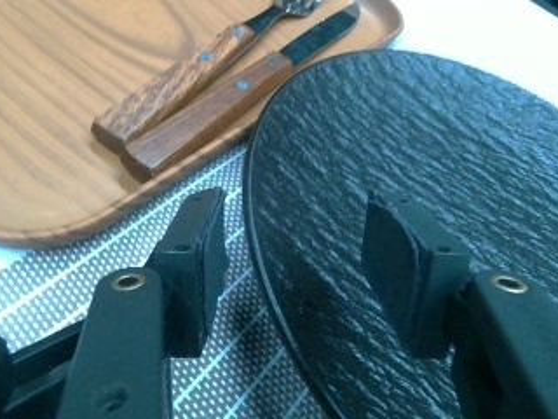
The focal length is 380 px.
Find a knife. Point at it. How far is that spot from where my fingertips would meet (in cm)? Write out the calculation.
Where the fingertips would meet: pixel (294, 231), depth ≈ 11.2 cm
Knife: pixel (187, 131), depth ≈ 14.0 cm
Forward = object depth − fingertip depth = 14.0 − 11.2 = 2.8 cm
Right of the fingertips ≈ -3.7 cm
Down from the fingertips ≈ -3.5 cm
Distance = √(forward² + right² + down²) = √(2.8² + (-3.7)² + (-3.5)²) = 5.8 cm
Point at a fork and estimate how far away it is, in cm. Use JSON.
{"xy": [161, 96], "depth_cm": 14.7}
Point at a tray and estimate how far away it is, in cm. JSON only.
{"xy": [14, 67], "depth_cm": 15.0}
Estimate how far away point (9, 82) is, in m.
0.145
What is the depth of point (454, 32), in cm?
27.6
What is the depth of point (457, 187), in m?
0.166
